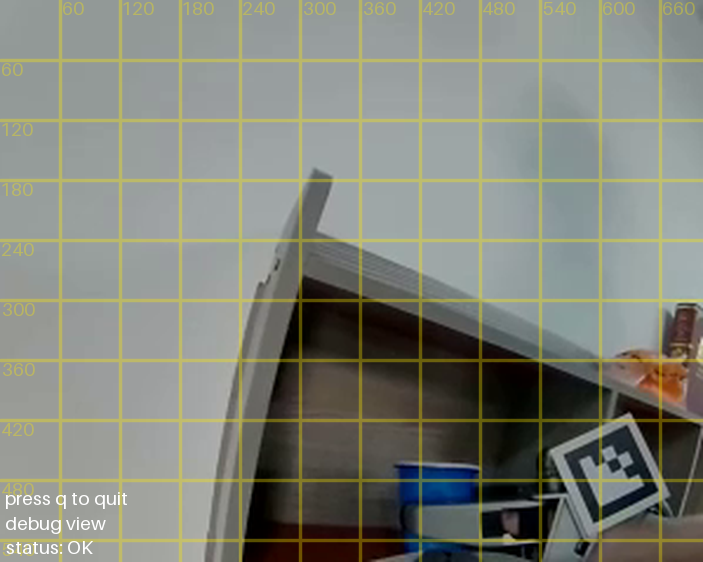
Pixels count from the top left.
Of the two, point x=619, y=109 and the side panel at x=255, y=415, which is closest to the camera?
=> the side panel at x=255, y=415
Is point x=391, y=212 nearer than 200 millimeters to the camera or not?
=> no
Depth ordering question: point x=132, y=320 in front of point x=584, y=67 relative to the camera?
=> yes
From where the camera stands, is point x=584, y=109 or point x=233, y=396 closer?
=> point x=233, y=396
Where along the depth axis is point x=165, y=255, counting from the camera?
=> 296 millimeters
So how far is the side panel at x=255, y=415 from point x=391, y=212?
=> 247 millimeters
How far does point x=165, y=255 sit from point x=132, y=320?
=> 58 millimeters
